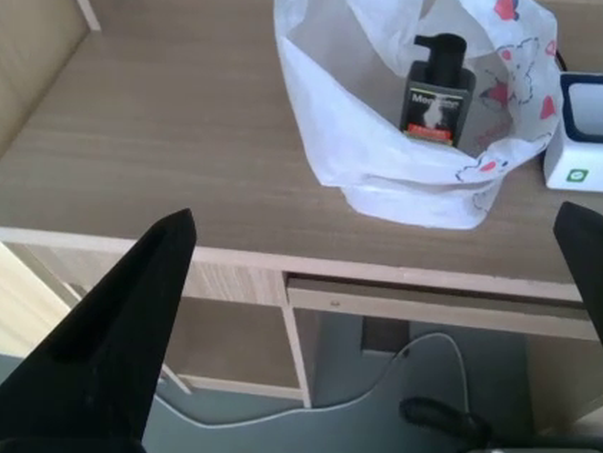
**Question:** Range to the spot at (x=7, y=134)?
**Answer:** 0.569 metres

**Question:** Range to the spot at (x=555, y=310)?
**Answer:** 0.502 metres

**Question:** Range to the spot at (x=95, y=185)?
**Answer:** 0.505 metres

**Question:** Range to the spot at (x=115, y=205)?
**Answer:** 0.487 metres

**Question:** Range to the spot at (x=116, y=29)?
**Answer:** 0.670 metres

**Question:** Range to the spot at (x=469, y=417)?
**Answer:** 1.006 metres

